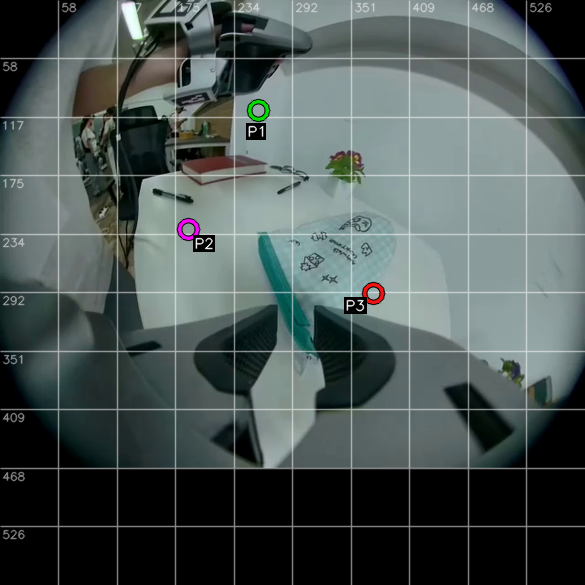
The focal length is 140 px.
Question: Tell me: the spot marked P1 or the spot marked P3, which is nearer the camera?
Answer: The spot marked P3

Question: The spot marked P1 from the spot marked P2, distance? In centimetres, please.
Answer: Around 95.4 centimetres

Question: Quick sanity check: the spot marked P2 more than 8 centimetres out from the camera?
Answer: Yes

